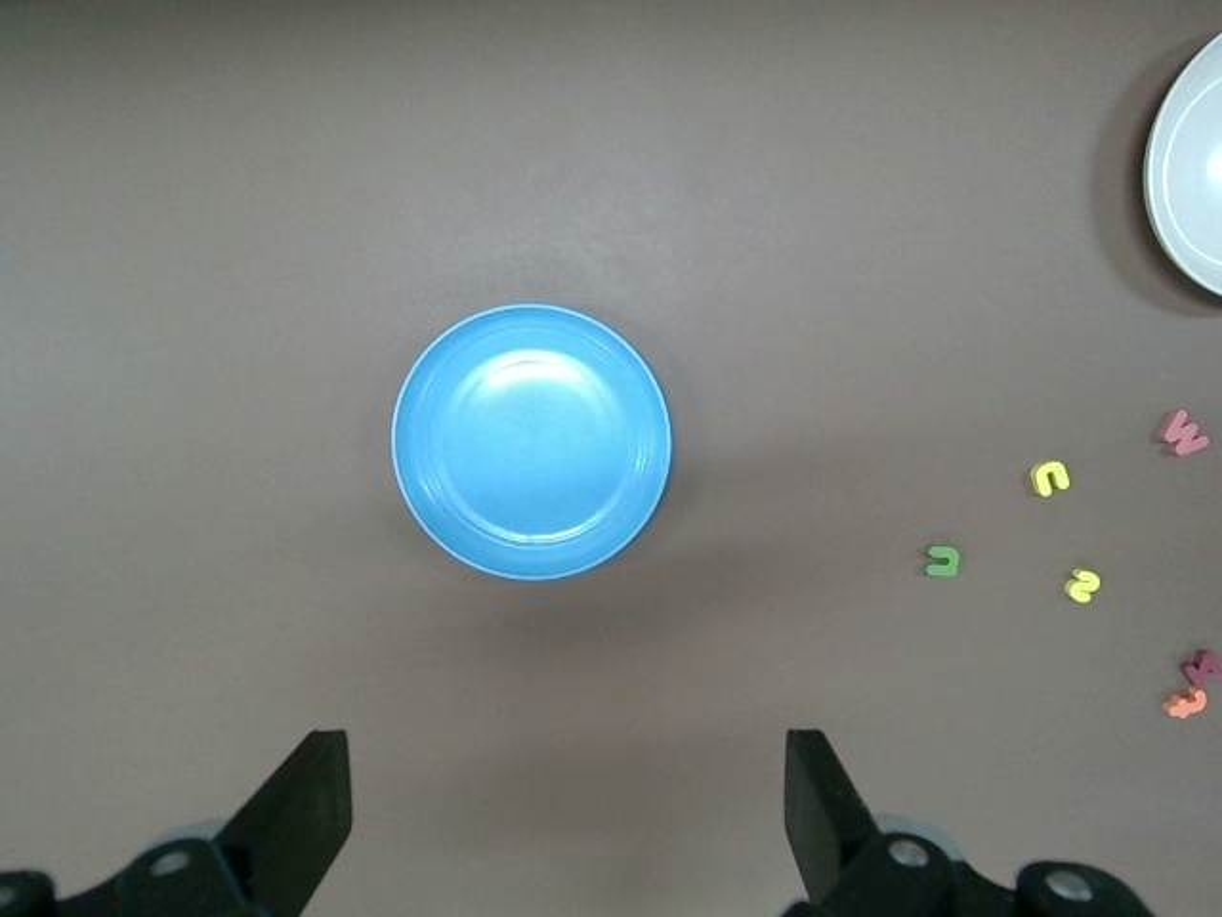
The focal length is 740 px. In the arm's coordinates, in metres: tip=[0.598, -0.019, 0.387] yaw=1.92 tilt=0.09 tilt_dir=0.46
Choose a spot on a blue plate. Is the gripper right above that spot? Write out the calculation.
Blue plate: pixel (531, 425)
Going straight down, the gripper lands at: (597, 456)
Error right in the picture ≈ -0.047 m
Error up in the picture ≈ 0.025 m
Picture right, in the arm's axes = (cos(yaw), sin(yaw)) = (cos(1.92), sin(1.92)) = (-0.342, 0.940)
Picture up, in the arm's axes = (-sin(yaw), cos(yaw)) = (-0.940, -0.342)
Move = error right × picture right + error up × picture up = -0.047 × (-0.342, 0.940) + 0.025 × (-0.940, -0.342) = (-0.007, -0.053) m
Goal = tip + move = (0.598, -0.019) + (-0.007, -0.053) = (0.591, -0.072) m
Distance to move = √((-0.007)² + (-0.053)²) = 0.053 m
Lined up (within 0.02 m)? 0.053 ≥ 0.02, so no
